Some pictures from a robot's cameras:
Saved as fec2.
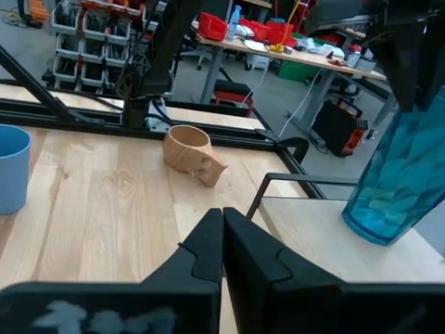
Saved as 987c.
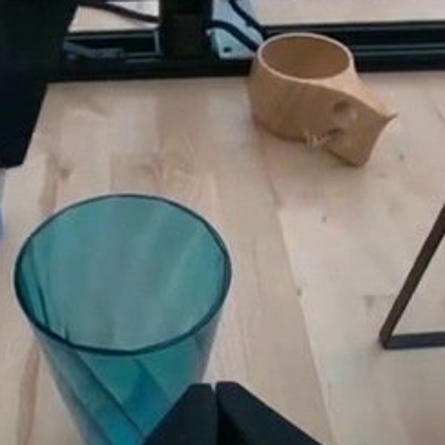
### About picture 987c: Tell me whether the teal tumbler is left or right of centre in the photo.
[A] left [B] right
A

